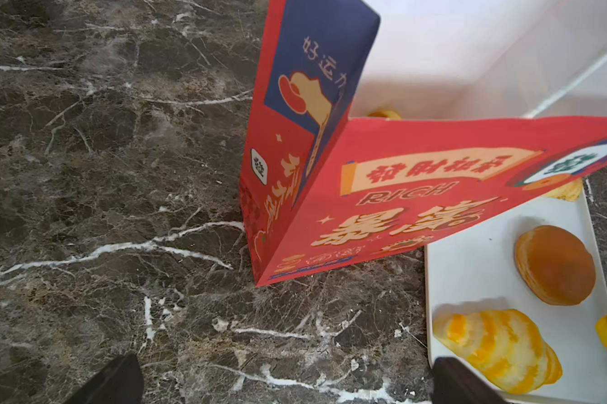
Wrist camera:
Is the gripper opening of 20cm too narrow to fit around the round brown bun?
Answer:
No.
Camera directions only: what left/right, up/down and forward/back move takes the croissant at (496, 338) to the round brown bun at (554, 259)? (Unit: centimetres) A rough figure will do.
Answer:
Right: 11cm; up: 7cm; forward: 5cm.
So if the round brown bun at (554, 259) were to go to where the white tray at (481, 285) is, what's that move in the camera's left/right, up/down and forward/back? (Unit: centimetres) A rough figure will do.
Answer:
Left: 8cm; down: 3cm; forward: 1cm.
